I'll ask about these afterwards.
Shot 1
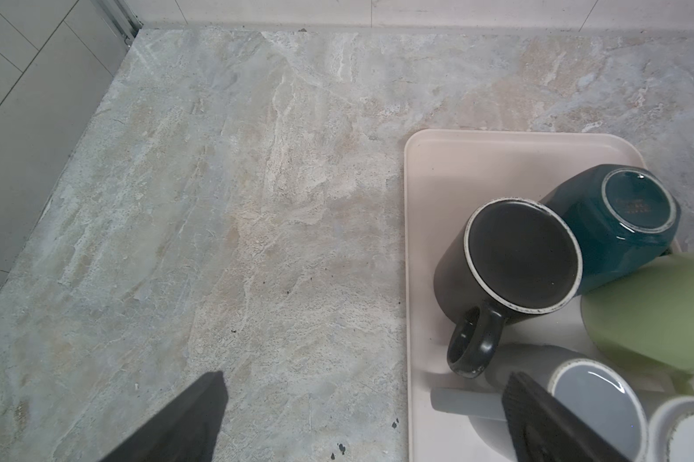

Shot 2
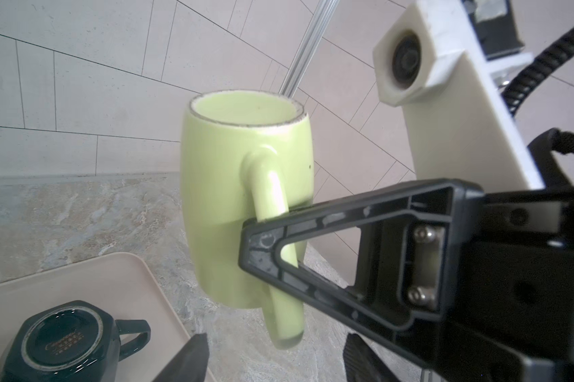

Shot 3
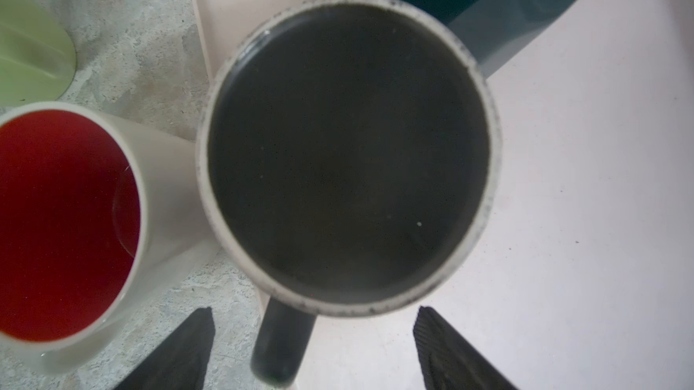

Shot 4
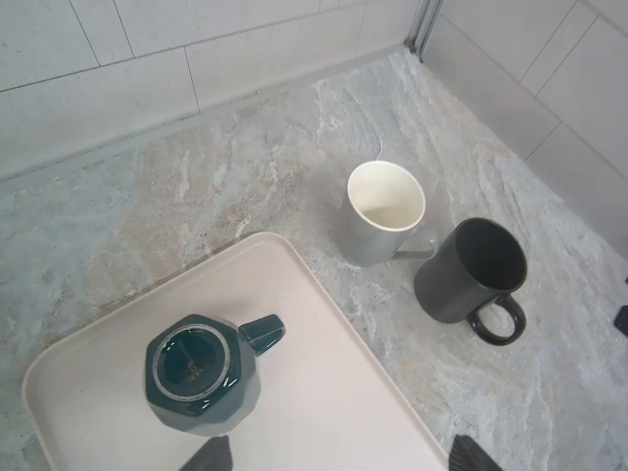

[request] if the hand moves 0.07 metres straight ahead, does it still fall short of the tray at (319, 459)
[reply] Yes.
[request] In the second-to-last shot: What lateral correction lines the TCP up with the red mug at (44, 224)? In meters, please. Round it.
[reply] 0.13 to the left
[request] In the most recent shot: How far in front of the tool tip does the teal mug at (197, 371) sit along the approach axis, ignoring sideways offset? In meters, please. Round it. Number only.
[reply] 0.09
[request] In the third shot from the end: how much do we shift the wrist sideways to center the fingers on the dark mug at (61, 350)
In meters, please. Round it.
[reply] 0.16 to the left
